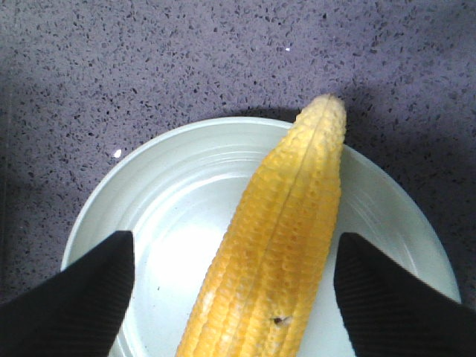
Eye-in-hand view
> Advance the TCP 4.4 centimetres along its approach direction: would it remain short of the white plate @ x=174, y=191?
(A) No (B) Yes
B
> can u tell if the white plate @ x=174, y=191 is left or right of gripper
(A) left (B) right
A
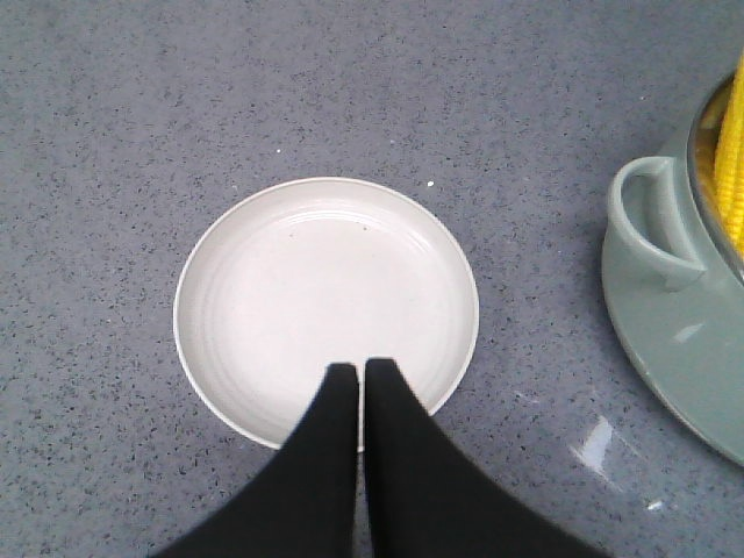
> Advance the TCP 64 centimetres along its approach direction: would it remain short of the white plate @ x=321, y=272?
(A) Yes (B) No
B
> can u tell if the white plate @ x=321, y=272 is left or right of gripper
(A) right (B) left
B
